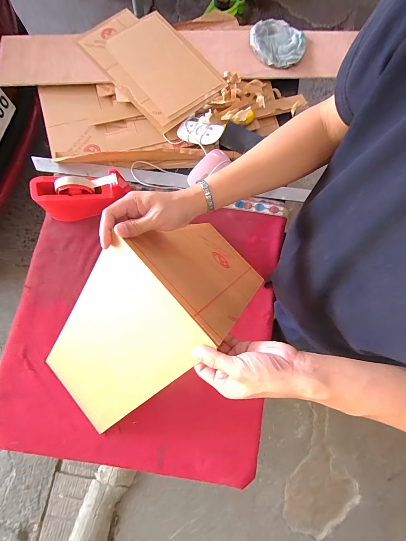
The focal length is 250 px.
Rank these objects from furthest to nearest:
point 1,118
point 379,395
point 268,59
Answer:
point 1,118 → point 268,59 → point 379,395

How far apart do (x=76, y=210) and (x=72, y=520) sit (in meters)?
1.40

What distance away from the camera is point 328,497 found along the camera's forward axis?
3.868ft

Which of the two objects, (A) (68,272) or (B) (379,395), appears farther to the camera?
(A) (68,272)

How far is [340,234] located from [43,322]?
622 millimetres

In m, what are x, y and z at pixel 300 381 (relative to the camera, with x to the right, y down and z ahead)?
(0.104, 0.119, 0.266)

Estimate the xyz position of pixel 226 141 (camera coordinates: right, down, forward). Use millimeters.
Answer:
(63, -344, 664)

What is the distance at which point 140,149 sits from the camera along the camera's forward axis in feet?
2.17

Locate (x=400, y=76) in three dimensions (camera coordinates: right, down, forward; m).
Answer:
(0.178, -0.174, 0.226)

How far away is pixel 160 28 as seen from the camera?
2.337 ft

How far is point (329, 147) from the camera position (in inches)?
14.11

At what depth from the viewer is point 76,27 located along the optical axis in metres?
1.79

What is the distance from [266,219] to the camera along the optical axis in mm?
641

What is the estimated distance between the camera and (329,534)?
45.35 inches

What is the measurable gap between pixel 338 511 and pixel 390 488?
0.32 meters

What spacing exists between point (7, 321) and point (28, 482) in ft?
2.44

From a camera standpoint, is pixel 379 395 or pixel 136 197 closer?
pixel 379 395

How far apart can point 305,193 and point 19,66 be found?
2.905 feet

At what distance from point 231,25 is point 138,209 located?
81.5cm

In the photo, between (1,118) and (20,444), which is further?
(1,118)

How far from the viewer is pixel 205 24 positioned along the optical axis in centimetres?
75.3

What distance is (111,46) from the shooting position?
28.58 inches

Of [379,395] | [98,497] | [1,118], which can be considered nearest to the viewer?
[379,395]
